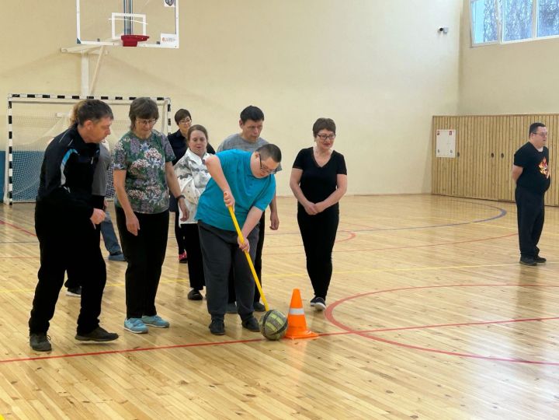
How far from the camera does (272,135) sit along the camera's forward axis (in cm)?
1825

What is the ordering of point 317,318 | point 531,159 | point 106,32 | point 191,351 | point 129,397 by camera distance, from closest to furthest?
point 129,397 → point 191,351 → point 317,318 → point 531,159 → point 106,32

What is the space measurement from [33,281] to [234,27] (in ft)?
36.7

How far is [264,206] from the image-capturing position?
17.5ft

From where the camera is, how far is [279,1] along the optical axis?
17875 mm

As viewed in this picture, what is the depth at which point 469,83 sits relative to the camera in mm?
19797

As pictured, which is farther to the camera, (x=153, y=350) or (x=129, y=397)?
(x=153, y=350)

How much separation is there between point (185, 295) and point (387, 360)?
252 centimetres

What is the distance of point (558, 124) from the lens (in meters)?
16.4

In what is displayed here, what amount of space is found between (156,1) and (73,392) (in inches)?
512

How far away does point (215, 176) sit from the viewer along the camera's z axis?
5.20 meters

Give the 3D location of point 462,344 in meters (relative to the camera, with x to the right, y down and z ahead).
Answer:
(1.22, 0.90, 5.19)

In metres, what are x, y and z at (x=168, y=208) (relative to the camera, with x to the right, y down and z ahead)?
(-0.78, -0.01, 5.45)

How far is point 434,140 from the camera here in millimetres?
20031

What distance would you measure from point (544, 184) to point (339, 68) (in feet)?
35.0

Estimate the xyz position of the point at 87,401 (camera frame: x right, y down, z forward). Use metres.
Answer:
(-0.98, 0.97, 3.94)

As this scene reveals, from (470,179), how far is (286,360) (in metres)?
14.9

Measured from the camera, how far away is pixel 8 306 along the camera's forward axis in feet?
20.5

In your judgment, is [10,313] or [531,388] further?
[10,313]

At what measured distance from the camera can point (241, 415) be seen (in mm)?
3760

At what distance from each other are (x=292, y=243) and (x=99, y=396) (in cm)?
652

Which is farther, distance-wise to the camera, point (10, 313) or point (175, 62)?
point (175, 62)

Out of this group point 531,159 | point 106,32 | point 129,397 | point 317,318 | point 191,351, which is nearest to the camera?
point 129,397
